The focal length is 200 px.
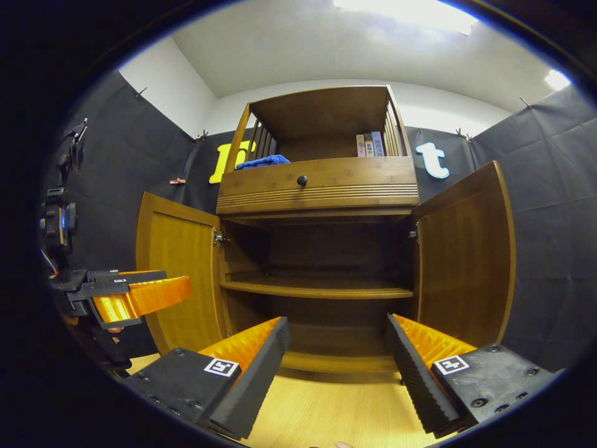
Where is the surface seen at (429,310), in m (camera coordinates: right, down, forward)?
(0.262, 0.207, 0.311)

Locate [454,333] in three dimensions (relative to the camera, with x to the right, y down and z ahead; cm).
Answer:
(23.9, 20.3, 19.8)

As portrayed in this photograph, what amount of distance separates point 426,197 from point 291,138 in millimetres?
826

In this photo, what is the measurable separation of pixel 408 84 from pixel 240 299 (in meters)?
2.544

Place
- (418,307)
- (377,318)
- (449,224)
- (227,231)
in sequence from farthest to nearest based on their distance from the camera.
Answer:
(377,318) > (227,231) > (418,307) > (449,224)

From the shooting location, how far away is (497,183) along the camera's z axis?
0.134 meters

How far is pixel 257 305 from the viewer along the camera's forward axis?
0.753 metres

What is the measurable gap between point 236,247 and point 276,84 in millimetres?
2159

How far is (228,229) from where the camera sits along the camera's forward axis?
2.085ft

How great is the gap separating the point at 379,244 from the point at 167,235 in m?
0.749

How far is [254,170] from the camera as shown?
579 mm

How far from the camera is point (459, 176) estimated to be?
889 mm

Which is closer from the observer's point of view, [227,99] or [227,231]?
[227,231]

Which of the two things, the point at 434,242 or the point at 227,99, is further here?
the point at 227,99

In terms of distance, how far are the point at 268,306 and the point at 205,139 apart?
1333 millimetres

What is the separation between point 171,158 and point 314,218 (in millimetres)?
1143

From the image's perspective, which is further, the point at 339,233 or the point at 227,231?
the point at 339,233

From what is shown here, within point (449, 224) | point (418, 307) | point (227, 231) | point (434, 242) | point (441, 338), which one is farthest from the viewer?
point (227, 231)

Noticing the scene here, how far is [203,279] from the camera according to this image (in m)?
0.496

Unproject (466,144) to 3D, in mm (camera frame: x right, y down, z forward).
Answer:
(1133, -668, 922)

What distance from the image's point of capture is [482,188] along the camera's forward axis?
0.167 metres

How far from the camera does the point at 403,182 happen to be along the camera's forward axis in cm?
43.7

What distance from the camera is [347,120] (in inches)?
31.32
